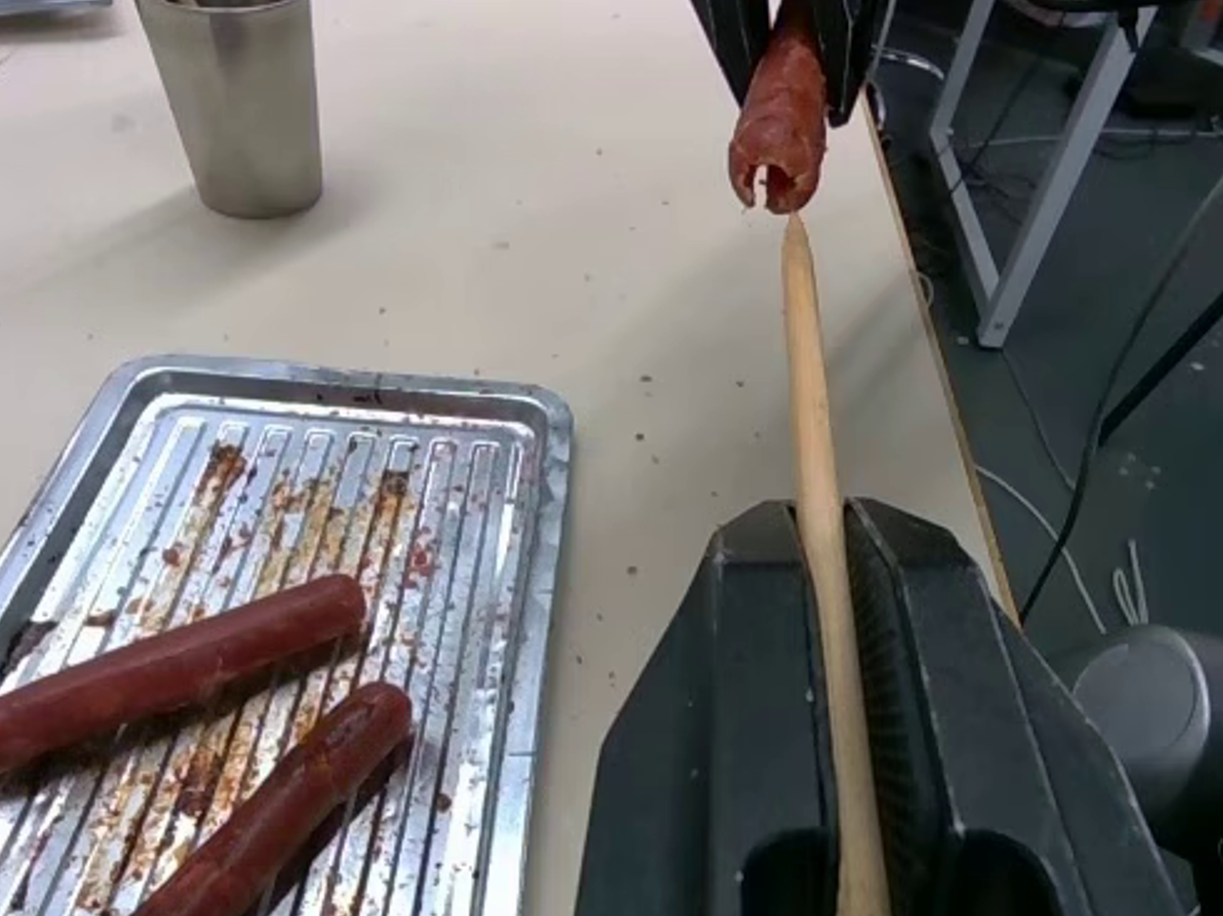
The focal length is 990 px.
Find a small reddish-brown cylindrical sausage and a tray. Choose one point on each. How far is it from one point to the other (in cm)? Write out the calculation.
Small reddish-brown cylindrical sausage: at (168, 672), depth ≈ 22.4 cm
Tray: at (218, 480), depth ≈ 28.9 cm
Difference across the image ≈ 4.9 cm
Depth difference = 28.9 - 22.4 = 6.5 cm
Distance = √(difference across the image² + depth difference²) = √(4.9² + 6.5²) = 8.1 cm
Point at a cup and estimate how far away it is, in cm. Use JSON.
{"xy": [235, 61], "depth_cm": 34.7}
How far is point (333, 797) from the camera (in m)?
0.21
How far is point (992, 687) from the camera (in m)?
0.07
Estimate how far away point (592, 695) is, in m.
0.26
